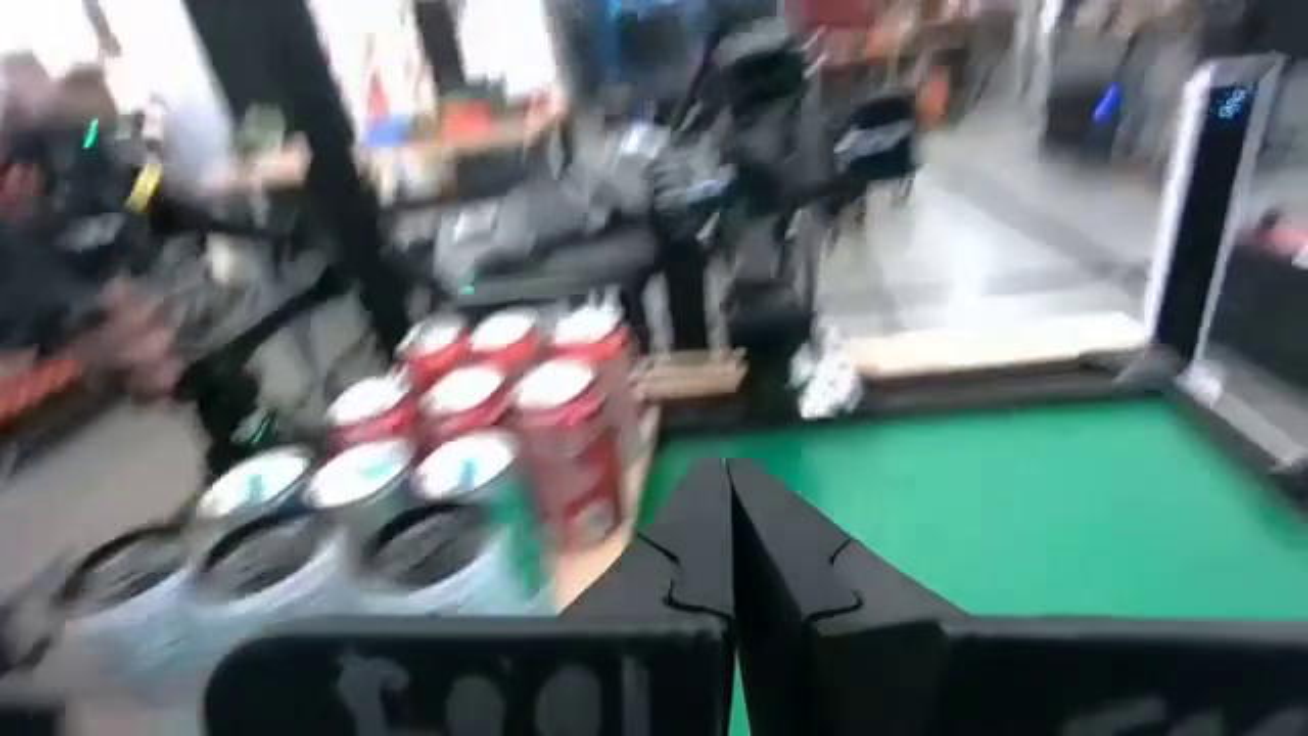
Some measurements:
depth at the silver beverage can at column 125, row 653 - 26.3 centimetres
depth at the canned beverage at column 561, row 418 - 42.7 centimetres
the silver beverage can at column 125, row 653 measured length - 6.6 centimetres
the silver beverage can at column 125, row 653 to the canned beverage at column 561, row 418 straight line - 23.8 centimetres
